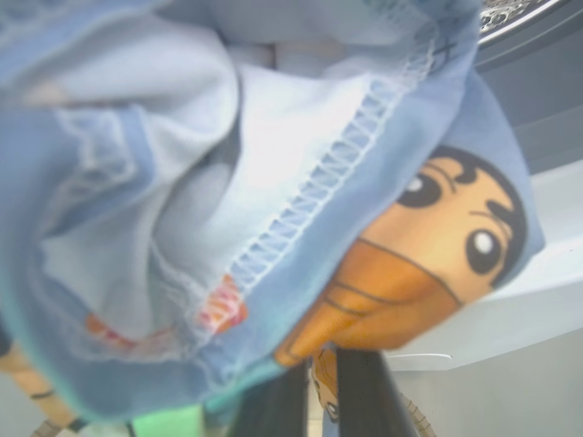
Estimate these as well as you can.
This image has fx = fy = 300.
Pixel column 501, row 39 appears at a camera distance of 5.2 in.
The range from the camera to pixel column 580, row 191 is 5.0 in.
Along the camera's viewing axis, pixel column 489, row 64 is 5.2 in out.
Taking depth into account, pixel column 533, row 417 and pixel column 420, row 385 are 7.6 in apart.
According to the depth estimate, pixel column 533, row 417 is 14.9 in from the camera.
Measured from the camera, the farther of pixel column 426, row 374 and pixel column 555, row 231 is pixel column 426, row 374.
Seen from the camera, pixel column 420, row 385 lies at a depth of 15.4 in.
